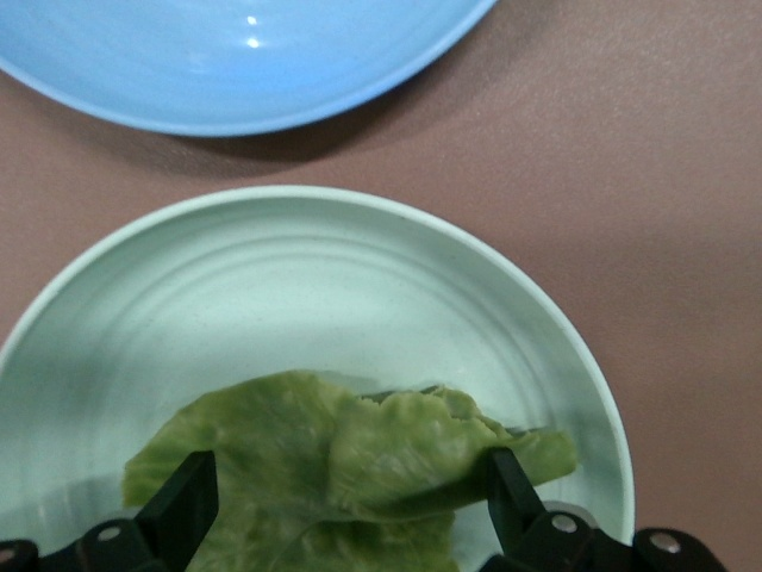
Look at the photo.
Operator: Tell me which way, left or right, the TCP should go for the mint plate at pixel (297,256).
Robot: left
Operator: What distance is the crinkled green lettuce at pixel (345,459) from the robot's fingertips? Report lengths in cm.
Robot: 3.0
